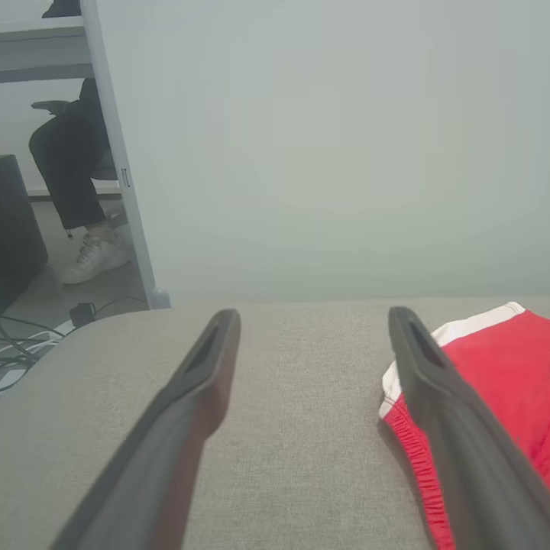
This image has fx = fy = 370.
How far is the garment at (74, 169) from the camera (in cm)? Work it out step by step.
True span ≈ 41.7 cm
Endpoints: (62, 113), (87, 224)
Span in the image = √((87 - 62)² + (224 - 113)²) = 114 px
Distance from the camera = focal length · true span / span in the image = 370 · 41.7 / 114 = 135.3 cm
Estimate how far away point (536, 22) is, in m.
0.62
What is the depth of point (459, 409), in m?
0.07
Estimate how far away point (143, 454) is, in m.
0.06
